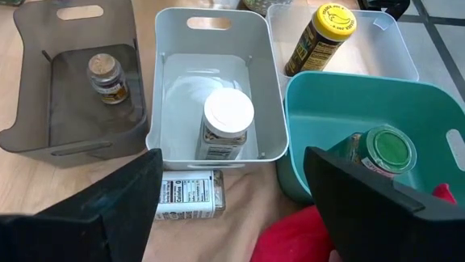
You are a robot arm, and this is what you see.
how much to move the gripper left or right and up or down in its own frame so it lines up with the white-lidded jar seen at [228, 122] Right 0.8 cm and down 2.8 cm
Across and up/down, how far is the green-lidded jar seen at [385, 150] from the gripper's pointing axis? Right 14.7 cm and down 5.1 cm
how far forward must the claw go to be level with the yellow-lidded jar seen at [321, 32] 22.3 cm
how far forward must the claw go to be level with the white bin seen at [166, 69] 28.3 cm
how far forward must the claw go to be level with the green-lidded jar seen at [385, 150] 10.8 cm
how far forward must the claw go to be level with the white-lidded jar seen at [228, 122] 11.7 cm
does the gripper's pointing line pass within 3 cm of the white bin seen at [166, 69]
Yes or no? No
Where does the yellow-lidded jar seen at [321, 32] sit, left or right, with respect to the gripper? Right
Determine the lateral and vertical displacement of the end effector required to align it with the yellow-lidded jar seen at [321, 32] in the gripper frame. Right 12.3 cm and up 4.2 cm
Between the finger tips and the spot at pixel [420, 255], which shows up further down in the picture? The spot at pixel [420, 255]
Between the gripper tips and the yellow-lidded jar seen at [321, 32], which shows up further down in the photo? The gripper tips
